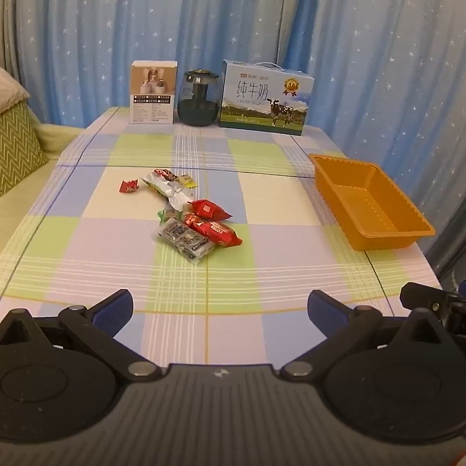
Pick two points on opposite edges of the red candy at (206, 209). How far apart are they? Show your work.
Physical span ~ 6.3 cm
Opposite edges: (191, 202), (225, 219)
Span in the image = sqrt((225 - 191)**2 + (219 - 202)**2) = 38 px
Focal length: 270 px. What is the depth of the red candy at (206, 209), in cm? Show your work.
Depth = focal length * physical span / span in the image = 270 * 6.3 / 38 = 44.8 cm
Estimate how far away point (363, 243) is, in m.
0.415
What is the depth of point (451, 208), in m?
0.899
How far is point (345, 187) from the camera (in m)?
0.602
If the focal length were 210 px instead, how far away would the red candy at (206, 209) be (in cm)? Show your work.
Depth = focal length * physical span / span in the image = 210 * 6.3 / 38 = 34.8 cm
